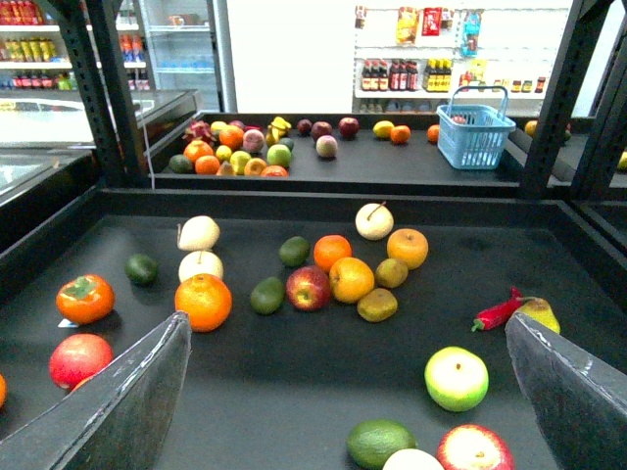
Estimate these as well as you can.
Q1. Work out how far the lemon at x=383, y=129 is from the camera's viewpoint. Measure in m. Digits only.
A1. 1.707

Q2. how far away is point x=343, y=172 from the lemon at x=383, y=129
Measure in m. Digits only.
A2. 0.481

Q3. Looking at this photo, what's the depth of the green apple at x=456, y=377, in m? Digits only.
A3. 0.523

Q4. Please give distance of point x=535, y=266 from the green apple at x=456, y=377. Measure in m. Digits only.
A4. 0.450

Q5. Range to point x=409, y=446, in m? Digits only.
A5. 0.462

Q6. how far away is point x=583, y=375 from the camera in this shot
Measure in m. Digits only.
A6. 0.075

